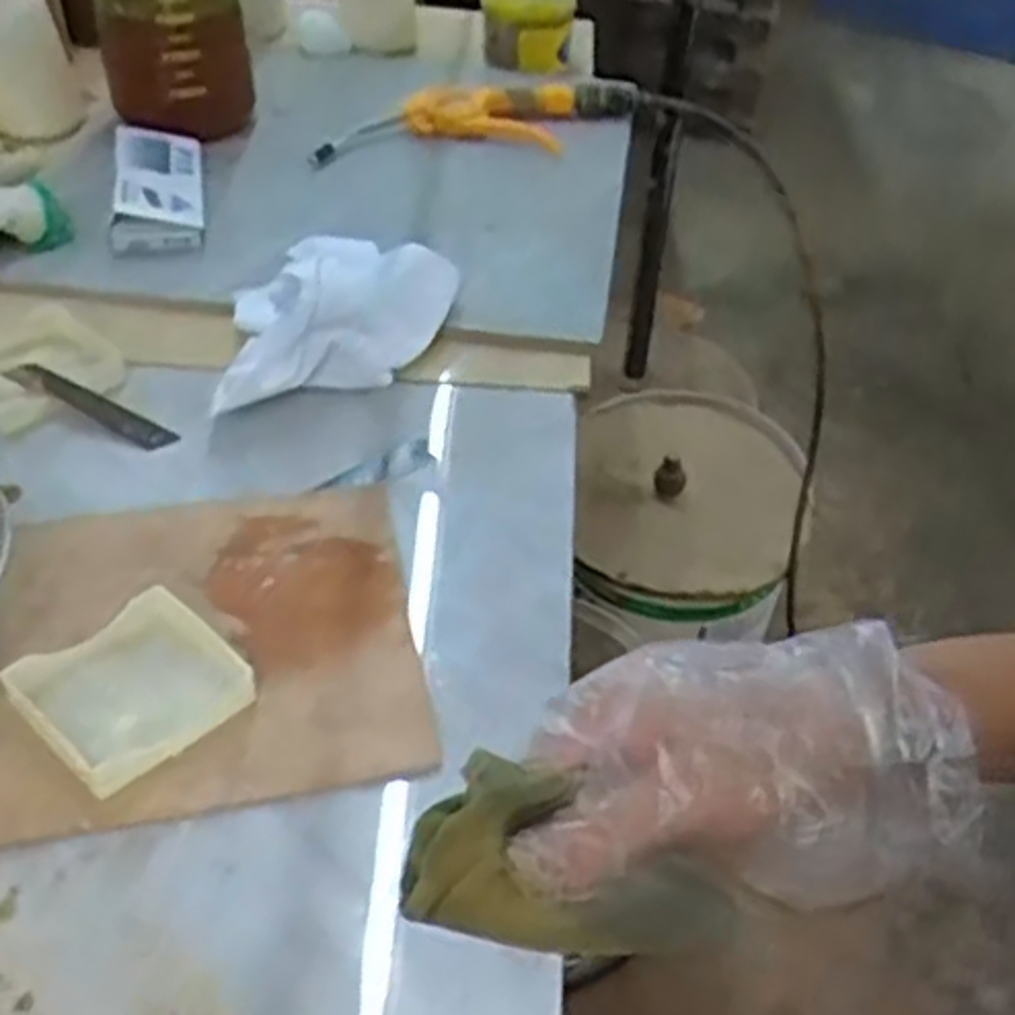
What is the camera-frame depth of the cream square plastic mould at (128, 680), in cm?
48.8
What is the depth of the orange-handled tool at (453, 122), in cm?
90.0
